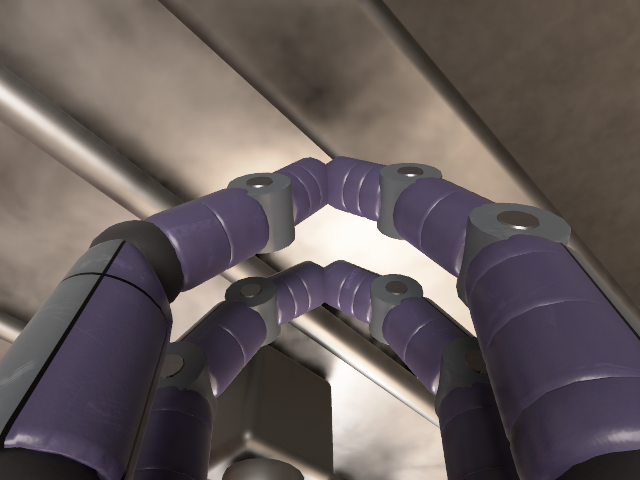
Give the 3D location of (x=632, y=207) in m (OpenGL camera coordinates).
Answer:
(0.960, 0.100, -1.182)

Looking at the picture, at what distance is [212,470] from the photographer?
0.239m

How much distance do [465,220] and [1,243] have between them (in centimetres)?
27.9

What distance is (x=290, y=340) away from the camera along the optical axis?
0.288 m

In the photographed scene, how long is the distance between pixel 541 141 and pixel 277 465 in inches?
44.71

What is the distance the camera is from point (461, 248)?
9.2 cm

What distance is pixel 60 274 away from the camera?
0.255 m

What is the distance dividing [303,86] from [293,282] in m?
0.081

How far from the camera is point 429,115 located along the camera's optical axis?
0.542ft

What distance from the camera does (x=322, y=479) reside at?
246mm

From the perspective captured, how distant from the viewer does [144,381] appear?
2.37 inches

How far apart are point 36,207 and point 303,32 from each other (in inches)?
7.50

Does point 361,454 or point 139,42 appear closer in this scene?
point 139,42

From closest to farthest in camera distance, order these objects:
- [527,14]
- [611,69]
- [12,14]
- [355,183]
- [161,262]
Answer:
[161,262] < [355,183] < [12,14] < [527,14] < [611,69]

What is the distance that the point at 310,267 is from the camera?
0.156 metres

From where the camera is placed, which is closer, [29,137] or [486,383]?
[486,383]

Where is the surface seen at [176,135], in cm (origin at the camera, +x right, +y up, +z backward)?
(-7.7, 5.6, -20.5)

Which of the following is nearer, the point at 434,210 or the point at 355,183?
the point at 434,210

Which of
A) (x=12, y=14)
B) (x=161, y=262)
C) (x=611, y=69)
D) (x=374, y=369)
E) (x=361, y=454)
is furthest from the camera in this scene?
(x=611, y=69)

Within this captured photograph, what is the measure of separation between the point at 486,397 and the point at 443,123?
0.115 metres

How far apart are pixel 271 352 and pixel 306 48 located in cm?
20.5

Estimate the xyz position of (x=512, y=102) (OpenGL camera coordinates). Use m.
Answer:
(0.508, 0.363, -1.016)

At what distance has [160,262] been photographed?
0.087m
